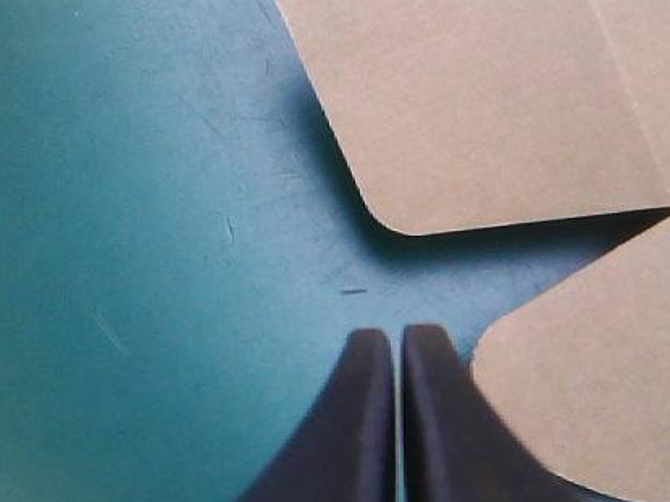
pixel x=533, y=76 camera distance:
26.2 centimetres
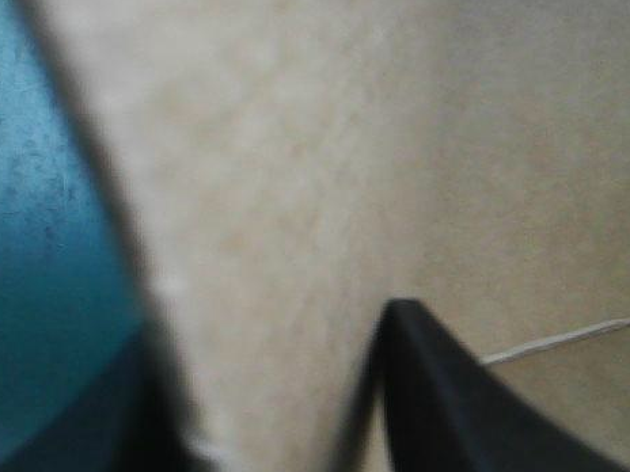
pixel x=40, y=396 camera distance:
28.0 centimetres
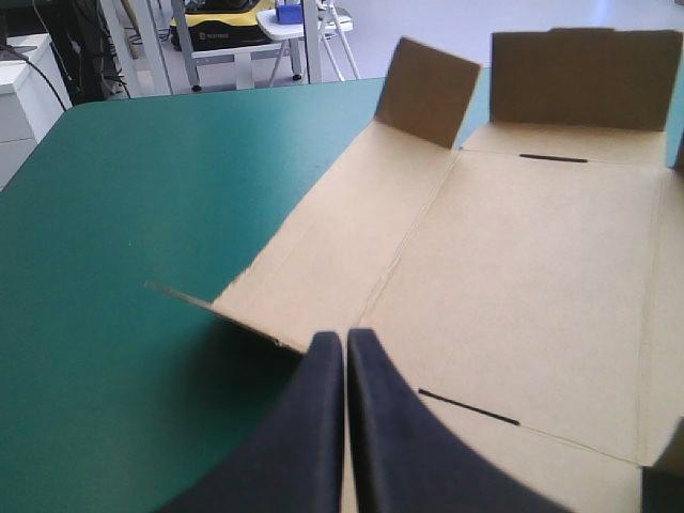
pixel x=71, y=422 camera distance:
32.7 centimetres
